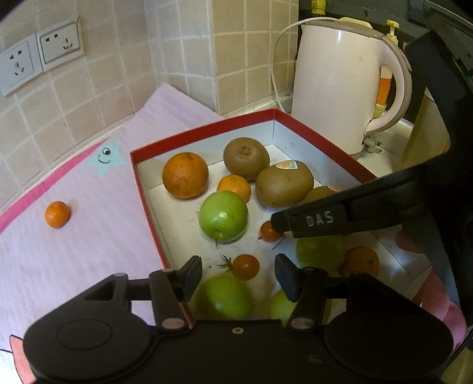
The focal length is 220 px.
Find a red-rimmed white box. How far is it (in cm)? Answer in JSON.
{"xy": [173, 221], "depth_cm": 25.0}
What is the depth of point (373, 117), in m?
0.311
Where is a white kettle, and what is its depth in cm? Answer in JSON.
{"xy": [342, 58], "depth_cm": 23.6}
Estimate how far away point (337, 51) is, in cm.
23.3
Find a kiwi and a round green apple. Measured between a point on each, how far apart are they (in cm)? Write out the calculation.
Kiwi: at (245, 156), depth ≈ 24.4 cm
Round green apple: at (224, 211), depth ≈ 20.4 cm
Gap across the image ≈ 6.4 cm
Depth gap = 24.4 − 20.4 = 4.0 cm
Total distance = √(gap across the image² + depth gap²) = √(6.4² + 4.0²) = 7.5 cm
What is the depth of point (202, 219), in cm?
20.8
